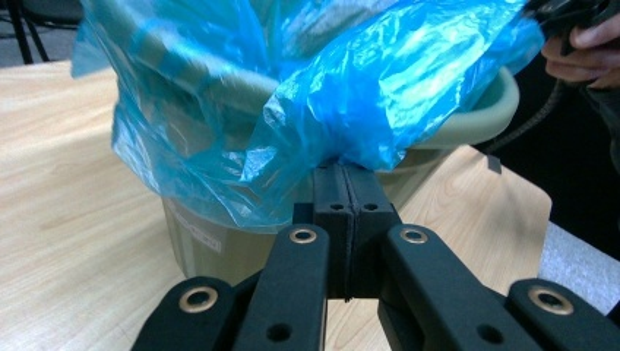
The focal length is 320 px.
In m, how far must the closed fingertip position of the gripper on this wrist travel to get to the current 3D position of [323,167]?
0.012

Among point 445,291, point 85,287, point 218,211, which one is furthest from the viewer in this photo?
point 85,287

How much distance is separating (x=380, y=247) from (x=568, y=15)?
261mm

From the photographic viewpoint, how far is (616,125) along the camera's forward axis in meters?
0.320

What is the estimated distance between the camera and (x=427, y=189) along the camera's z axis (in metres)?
0.408

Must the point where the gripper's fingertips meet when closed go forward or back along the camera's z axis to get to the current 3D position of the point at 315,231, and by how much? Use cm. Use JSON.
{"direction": "back", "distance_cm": 3.8}

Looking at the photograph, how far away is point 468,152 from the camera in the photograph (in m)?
0.510

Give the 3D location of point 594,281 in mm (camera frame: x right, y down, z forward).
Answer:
(1070, 398, 1178)

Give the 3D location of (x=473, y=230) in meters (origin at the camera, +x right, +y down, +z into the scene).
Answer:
(0.196, 0.066, 0.375)

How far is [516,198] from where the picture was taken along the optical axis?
451mm

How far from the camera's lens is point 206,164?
0.136 m

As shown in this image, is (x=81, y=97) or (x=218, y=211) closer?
(x=218, y=211)

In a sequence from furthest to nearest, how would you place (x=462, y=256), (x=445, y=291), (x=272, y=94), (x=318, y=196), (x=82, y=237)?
(x=462, y=256) > (x=82, y=237) > (x=272, y=94) > (x=318, y=196) > (x=445, y=291)

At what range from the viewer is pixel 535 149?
102.2 cm

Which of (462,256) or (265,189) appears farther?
(462,256)

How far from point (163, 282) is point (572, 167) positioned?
1.228m

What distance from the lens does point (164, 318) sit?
0.173ft

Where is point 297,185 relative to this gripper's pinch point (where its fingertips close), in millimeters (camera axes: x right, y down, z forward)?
(-15, -3, 10)

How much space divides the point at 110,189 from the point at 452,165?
434mm

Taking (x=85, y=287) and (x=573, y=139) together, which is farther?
(x=573, y=139)

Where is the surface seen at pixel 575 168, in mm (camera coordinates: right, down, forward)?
(851, -20, 1001)

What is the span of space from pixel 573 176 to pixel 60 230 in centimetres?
130.7

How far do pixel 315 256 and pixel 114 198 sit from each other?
0.277 meters

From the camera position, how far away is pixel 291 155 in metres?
0.120

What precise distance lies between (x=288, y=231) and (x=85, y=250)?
0.240 meters

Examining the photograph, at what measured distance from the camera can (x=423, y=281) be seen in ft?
0.191

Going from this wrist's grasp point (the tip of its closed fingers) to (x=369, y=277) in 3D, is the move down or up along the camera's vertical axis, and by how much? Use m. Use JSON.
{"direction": "down", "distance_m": 0.020}
